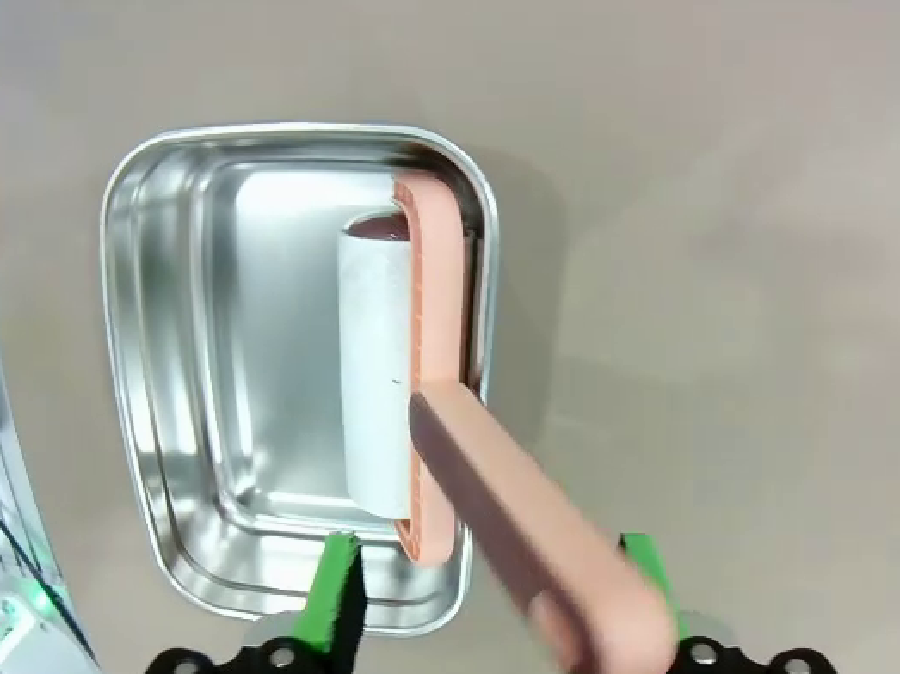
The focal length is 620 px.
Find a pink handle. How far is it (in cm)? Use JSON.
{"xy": [606, 621], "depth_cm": 10.5}
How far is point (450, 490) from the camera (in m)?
0.164
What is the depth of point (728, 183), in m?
0.216
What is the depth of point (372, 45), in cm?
19.5
